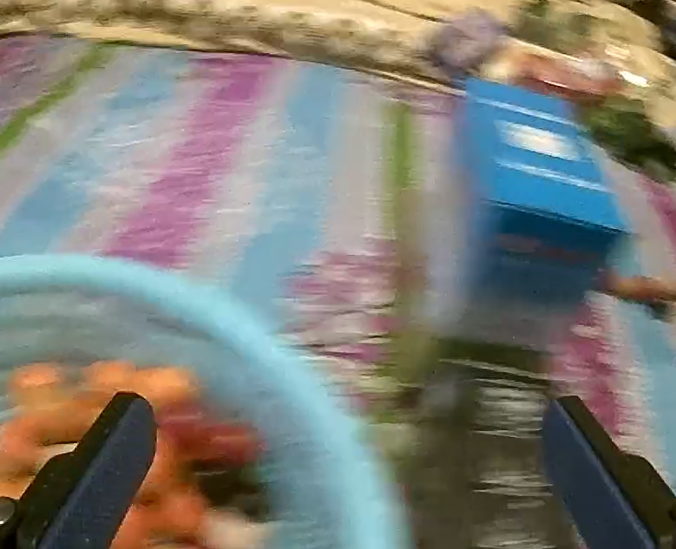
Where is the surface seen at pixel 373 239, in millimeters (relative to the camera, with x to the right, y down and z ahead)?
(34, -33, 509)

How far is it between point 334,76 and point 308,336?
47.2 centimetres

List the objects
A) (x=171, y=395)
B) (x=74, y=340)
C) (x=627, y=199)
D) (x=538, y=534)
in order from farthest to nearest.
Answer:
(x=627, y=199)
(x=74, y=340)
(x=171, y=395)
(x=538, y=534)

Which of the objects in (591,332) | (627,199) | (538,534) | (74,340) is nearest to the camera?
(538,534)

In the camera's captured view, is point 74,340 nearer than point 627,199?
Yes

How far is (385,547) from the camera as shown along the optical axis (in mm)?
207

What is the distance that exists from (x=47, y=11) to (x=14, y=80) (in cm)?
20.4

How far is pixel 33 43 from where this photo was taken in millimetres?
707

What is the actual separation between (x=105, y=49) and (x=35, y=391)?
24.48 inches

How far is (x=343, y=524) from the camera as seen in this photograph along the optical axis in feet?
0.753

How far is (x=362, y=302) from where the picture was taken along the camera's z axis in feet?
1.477

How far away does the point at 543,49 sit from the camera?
817 mm

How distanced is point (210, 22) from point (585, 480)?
32.19 inches

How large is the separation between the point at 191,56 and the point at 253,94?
0.154 meters

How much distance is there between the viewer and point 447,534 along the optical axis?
0.220m

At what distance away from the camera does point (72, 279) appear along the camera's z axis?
1.014 ft

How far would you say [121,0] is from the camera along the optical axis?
743mm

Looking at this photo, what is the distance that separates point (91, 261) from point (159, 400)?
0.099 meters

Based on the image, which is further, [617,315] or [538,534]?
[617,315]

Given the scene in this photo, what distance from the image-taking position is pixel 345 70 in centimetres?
76.4

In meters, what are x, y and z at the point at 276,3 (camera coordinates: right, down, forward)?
(-0.100, -0.426, 0.760)

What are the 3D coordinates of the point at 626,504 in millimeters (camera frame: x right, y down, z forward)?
(50, 41, 77)

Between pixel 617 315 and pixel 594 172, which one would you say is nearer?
pixel 594 172
